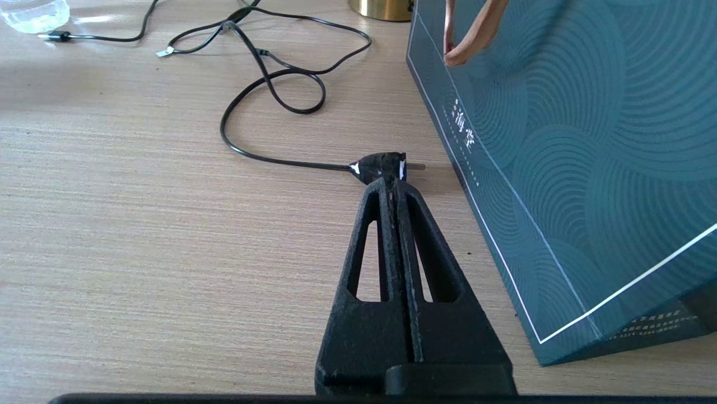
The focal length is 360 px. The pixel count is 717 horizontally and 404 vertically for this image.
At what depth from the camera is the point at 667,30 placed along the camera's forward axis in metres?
0.113

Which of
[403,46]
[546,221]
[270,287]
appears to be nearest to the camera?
[546,221]

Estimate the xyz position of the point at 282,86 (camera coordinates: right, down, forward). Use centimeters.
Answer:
(-7.8, -11.7, 35.9)

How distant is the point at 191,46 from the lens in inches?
15.68

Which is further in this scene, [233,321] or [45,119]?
[45,119]

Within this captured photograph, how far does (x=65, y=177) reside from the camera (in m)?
0.285

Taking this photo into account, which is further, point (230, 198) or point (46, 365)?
point (230, 198)

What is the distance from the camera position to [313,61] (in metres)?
0.386

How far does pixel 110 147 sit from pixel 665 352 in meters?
0.430

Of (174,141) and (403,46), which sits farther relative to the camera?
(403,46)

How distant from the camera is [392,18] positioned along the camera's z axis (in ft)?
1.428

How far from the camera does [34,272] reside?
23.8 centimetres

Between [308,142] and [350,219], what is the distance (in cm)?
8.8

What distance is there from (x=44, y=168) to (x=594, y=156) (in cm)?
38.0

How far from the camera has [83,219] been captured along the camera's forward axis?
263 millimetres

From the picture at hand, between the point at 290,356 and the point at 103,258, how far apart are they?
14.8 cm

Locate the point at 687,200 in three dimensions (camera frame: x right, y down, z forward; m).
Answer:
(0.104, -0.001, 0.115)

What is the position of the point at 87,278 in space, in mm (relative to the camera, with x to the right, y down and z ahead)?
(-180, 48, 236)

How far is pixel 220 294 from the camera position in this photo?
232 millimetres

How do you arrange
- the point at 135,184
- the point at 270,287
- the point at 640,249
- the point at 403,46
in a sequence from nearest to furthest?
the point at 640,249 → the point at 270,287 → the point at 135,184 → the point at 403,46

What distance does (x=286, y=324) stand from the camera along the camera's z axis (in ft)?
0.728

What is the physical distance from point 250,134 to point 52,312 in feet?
0.607
